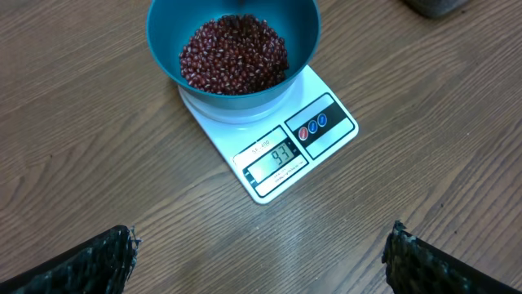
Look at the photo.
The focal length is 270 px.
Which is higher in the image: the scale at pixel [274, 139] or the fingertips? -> The scale at pixel [274, 139].
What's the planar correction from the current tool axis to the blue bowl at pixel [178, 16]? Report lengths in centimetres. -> Left by 9 centimetres, then up by 7 centimetres.
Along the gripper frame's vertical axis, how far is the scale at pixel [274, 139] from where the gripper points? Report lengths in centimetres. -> Down by 5 centimetres.
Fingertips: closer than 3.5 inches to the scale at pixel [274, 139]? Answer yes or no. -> No.
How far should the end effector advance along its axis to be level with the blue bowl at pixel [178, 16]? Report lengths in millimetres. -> About 252 millimetres.
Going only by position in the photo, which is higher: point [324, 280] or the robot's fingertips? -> The robot's fingertips.
